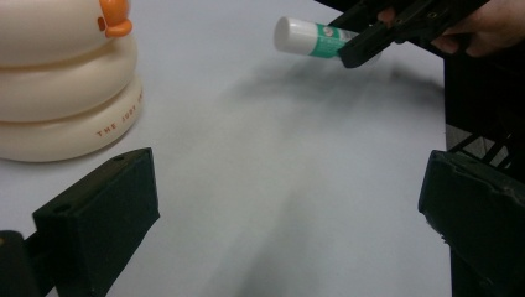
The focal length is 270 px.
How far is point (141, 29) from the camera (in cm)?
27.8
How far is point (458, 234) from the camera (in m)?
0.072
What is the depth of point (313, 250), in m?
0.164
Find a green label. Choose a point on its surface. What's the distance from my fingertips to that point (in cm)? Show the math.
Where the fingertips would meet: pixel (285, 166), depth ~ 11.4 cm
Green label: pixel (331, 40), depth ~ 21.3 cm
Forward = object depth - fingertip depth = 21.3 - 11.4 = 9.9 cm
Right of the fingertips ~ 4.5 cm
Down from the fingertips ~ -9.4 cm
Straight-line distance = sqrt(forward**2 + right**2 + down**2) = sqrt(9.9**2 + 4.5**2 + (-9.4)**2) = 14.4 cm
